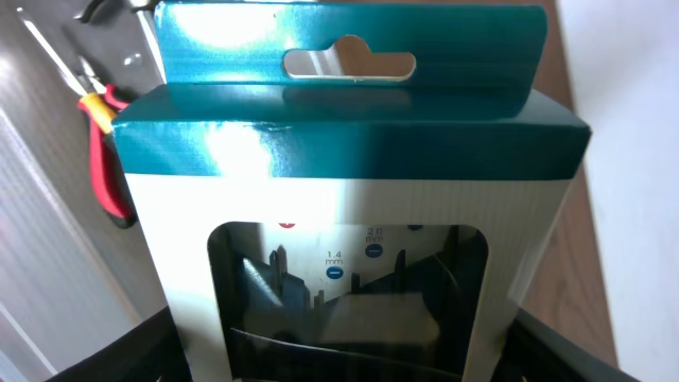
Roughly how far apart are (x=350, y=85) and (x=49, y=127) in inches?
9.23

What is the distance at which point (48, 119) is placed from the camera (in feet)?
0.697

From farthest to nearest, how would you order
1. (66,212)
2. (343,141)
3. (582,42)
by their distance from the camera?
(582,42), (66,212), (343,141)

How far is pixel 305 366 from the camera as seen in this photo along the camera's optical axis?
0.082 m

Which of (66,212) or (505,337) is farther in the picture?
(66,212)

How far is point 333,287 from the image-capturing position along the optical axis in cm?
8.1

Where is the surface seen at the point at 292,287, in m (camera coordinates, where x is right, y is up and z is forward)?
(-0.010, -0.023, 0.080)

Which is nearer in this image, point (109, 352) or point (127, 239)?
point (109, 352)

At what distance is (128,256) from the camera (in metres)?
0.241

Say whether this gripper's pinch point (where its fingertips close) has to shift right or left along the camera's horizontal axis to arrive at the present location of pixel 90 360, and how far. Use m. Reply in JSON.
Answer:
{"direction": "left", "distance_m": 0.043}

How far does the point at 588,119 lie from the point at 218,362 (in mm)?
433

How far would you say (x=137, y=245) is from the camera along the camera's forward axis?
0.242 meters

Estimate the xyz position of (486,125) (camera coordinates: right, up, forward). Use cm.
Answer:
(2.3, 1.0, 5.2)

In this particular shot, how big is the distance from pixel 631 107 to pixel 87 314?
49.1 centimetres

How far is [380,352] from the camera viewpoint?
82 millimetres

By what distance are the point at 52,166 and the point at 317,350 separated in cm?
22.9

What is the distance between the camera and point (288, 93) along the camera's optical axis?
0.063 m

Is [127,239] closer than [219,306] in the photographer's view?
No

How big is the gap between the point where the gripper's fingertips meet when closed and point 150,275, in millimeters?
205

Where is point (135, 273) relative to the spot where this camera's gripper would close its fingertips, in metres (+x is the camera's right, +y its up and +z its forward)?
(-0.143, -0.025, 0.149)

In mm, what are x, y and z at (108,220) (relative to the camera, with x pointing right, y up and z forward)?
(-155, -21, 233)

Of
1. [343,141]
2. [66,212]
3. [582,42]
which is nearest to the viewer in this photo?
[343,141]

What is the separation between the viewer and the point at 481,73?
0.218 ft

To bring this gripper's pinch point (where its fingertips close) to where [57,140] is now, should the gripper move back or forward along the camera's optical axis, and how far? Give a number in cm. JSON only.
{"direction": "forward", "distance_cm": 12.1}

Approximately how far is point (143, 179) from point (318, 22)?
41 mm

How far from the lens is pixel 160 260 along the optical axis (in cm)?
6.6

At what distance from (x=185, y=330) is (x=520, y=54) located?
0.293ft
